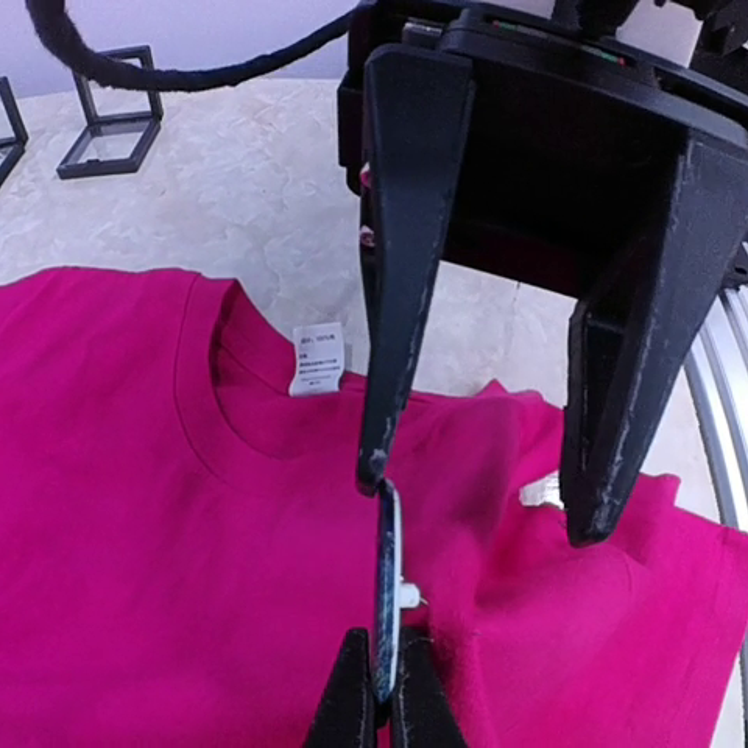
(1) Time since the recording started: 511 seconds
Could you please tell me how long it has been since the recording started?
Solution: 511 seconds
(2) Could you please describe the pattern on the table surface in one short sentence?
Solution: The table surface has a pale, marble-like pattern.
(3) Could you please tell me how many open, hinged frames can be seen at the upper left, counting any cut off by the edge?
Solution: Two
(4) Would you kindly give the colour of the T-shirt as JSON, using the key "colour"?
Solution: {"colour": "pink"}
